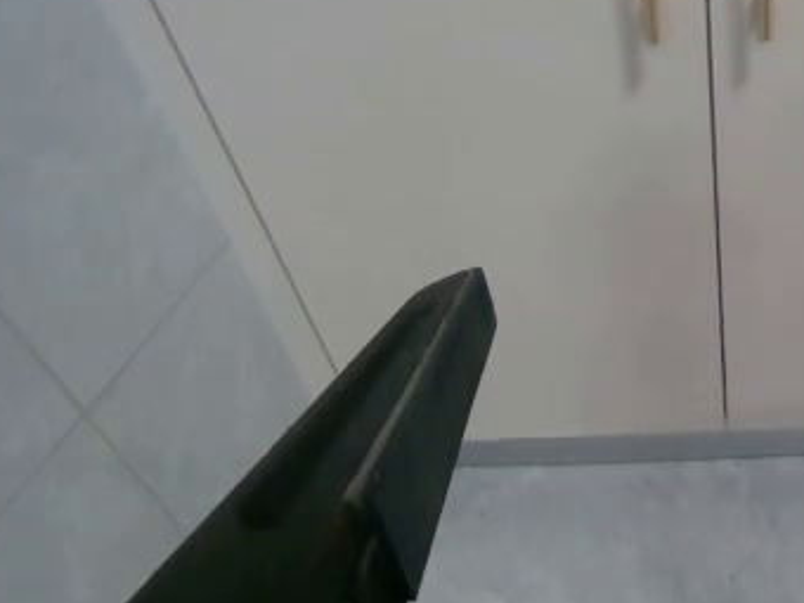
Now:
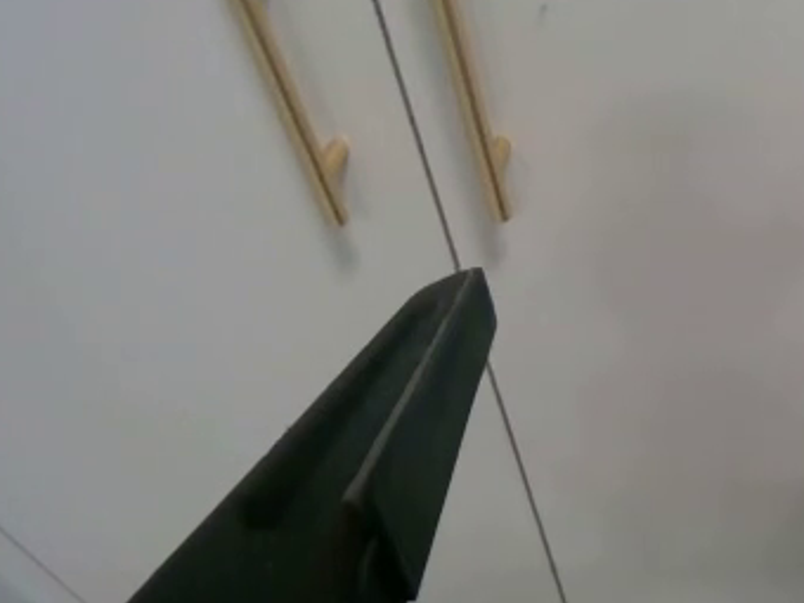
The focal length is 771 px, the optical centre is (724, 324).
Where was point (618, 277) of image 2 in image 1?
out of view
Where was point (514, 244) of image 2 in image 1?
[761, 69]
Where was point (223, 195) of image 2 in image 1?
[570, 30]
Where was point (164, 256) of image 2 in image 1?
[513, 78]
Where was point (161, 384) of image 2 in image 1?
[475, 187]
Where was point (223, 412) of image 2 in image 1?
[512, 213]
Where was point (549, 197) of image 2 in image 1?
[787, 36]
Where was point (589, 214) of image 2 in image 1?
out of view
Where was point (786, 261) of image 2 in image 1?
out of view
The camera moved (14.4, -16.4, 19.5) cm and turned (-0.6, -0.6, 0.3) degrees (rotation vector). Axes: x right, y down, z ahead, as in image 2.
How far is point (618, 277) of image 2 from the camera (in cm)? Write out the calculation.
Match in image 1: out of view, so can't triangulate
Estimated depth ≈ 43.2 cm
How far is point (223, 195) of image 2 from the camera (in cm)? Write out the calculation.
Match in image 1: (570, 30)
Lens distortion: small
With the camera's turn undone = (570, 30) rotated by (0.6, 0.6, -0.3) degrees = (576, 22)
Parallax in x = 576 − 223 = 353 px
Pixels from centre = 576 − 724 = -148 px
Depth = (focal length × move right − pixels from centre × move ahead) ÷ parallax = (771 × 14.4 − (-148) × 19.5) ÷ 353 = (11102.4 − (-2886)) ÷ 353 = 13988.4 ÷ 353 = 39.6 cm
